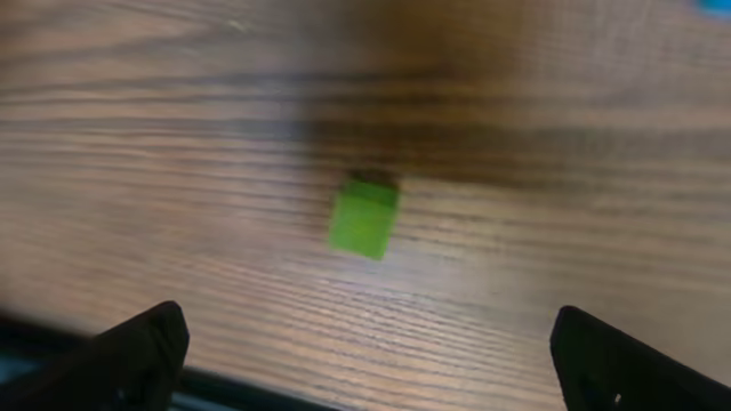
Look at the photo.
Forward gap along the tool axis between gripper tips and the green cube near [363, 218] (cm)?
6.4cm.
